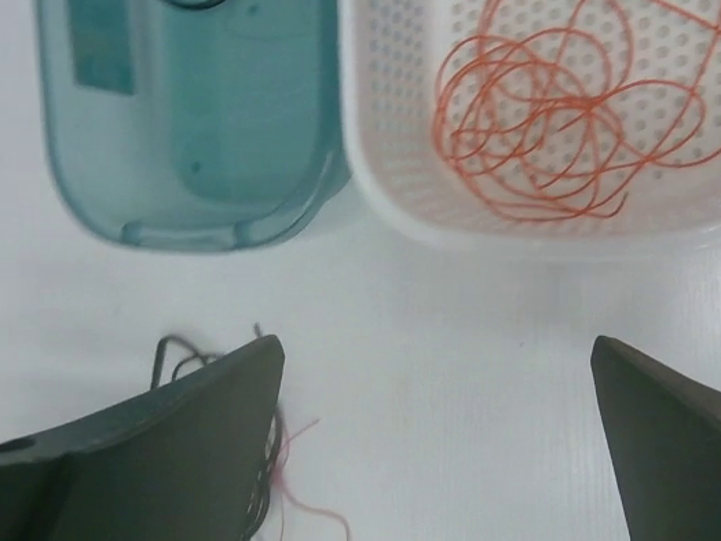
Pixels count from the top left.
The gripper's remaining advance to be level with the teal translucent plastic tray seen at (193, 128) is 30.9 cm.
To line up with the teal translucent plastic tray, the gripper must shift left.
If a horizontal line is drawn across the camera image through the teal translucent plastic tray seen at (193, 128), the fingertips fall below it.
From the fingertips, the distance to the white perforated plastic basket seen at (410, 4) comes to 27.9 cm.
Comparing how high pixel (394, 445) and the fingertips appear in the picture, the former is lower.
